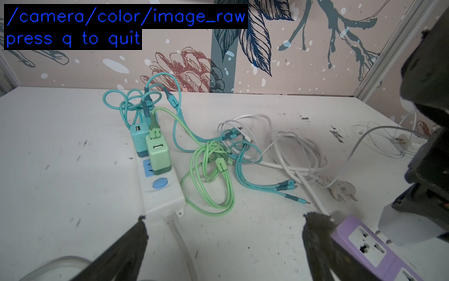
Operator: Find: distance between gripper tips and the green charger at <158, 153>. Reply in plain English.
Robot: My estimate: 151 millimeters.
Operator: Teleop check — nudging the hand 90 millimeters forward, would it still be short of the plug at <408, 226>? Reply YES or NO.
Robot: NO
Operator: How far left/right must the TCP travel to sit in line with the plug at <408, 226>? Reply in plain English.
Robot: Probably 201 millimeters to the right.
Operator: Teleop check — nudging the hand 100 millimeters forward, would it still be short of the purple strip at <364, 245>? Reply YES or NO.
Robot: NO
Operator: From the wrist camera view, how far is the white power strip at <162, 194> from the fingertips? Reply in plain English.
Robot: I estimate 147 millimeters.
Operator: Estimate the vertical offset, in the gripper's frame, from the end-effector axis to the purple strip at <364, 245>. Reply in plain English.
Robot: Roughly 115 millimeters down.
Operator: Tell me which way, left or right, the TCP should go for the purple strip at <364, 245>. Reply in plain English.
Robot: Going by the photo, right.
